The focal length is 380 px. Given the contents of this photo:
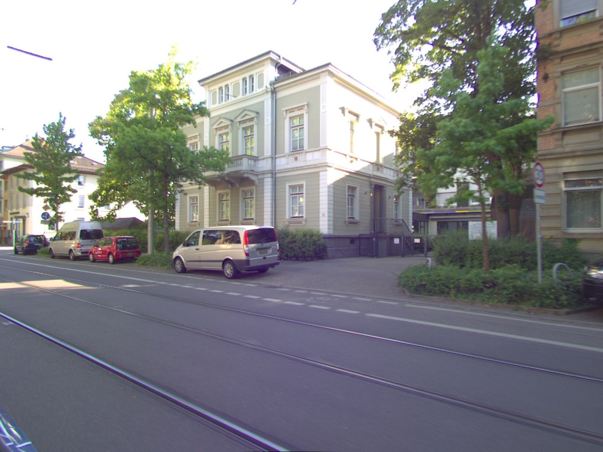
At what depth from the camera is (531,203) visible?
14.3 meters

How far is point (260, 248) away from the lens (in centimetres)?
1353

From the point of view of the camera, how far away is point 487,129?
30.8 ft

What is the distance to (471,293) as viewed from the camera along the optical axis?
9040mm

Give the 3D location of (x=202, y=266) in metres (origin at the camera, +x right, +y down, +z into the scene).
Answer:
(-3.88, 1.52, 14.61)

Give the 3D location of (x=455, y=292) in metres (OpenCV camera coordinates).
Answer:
(3.74, 1.58, 9.28)

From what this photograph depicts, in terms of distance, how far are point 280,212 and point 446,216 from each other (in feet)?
69.7

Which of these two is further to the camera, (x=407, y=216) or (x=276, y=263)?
(x=407, y=216)

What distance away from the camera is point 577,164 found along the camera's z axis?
1298cm

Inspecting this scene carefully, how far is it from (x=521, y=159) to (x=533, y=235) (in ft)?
24.8

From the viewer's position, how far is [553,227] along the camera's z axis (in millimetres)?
13356

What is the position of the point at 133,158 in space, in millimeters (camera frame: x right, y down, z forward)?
(-7296, -2832, 16082)

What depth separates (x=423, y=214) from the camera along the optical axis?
3782 centimetres

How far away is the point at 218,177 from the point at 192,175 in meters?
1.60

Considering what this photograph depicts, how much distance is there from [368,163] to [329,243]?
6.31 meters

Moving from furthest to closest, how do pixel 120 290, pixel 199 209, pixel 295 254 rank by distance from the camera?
pixel 199 209, pixel 295 254, pixel 120 290

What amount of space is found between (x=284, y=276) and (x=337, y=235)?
694cm

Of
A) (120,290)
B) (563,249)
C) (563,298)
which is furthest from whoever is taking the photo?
(563,249)

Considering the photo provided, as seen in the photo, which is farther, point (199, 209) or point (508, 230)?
point (199, 209)

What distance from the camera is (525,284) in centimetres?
841

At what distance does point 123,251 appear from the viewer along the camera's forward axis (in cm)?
2035

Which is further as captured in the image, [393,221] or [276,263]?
[393,221]

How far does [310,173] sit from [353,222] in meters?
3.75
